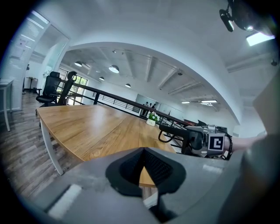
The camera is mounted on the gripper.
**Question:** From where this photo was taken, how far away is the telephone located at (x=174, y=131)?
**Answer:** ~29.5 centimeters

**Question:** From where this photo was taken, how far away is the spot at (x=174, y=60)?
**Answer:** ~110.8 centimeters

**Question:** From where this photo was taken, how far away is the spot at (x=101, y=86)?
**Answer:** ~517.1 centimeters

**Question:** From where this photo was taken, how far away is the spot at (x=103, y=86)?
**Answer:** ~518.6 centimeters

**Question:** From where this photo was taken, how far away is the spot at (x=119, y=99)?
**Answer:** ~112.6 centimeters

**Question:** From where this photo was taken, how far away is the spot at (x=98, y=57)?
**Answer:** ~306.9 centimeters

